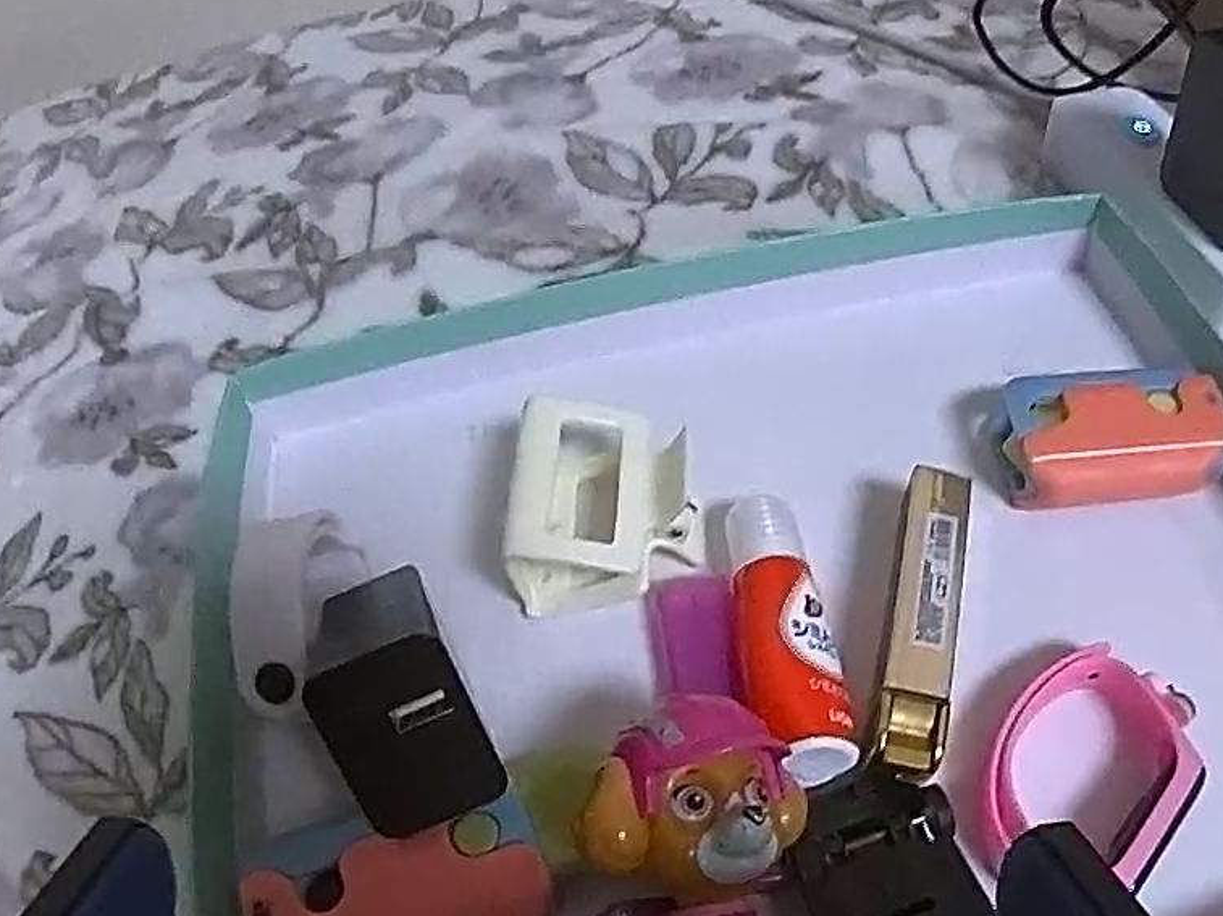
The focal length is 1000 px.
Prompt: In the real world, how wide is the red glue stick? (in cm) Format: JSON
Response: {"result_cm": 2.3}

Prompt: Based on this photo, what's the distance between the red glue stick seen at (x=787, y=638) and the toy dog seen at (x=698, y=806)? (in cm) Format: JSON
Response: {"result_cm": 5.5}

